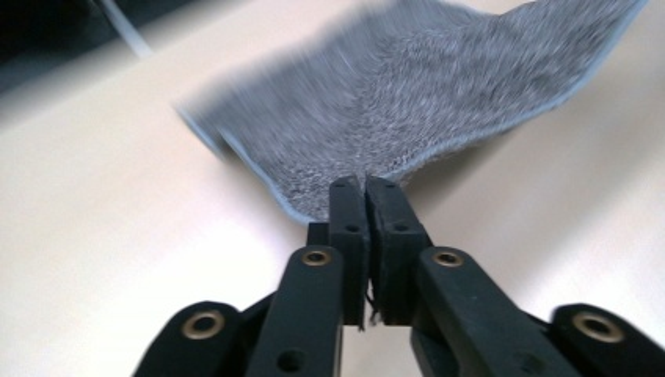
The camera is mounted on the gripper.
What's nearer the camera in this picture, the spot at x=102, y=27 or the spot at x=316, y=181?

spot at x=316, y=181

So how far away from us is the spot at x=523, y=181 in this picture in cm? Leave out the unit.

23.8

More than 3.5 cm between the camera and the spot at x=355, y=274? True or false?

True

